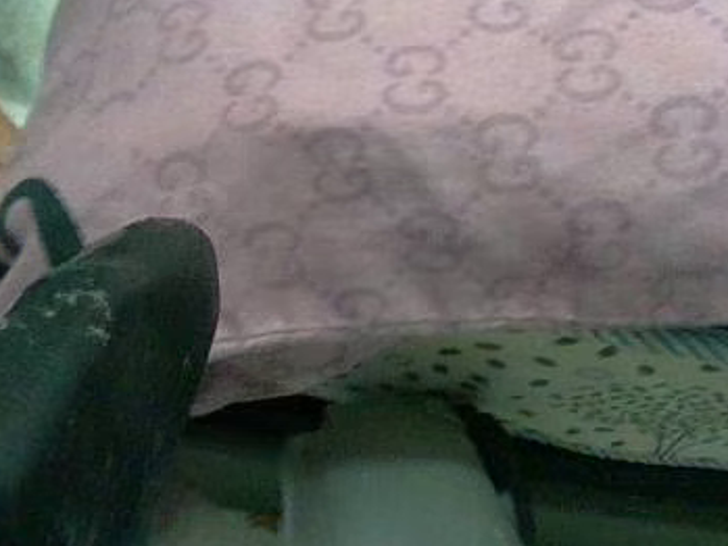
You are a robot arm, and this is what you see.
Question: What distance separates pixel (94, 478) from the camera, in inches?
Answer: The camera is 2.7 in from pixel (94, 478).

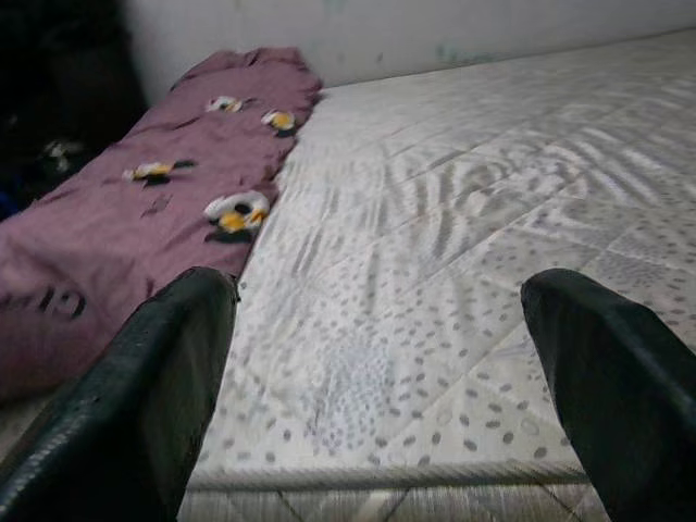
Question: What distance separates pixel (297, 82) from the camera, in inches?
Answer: The camera is 48.9 in from pixel (297, 82).

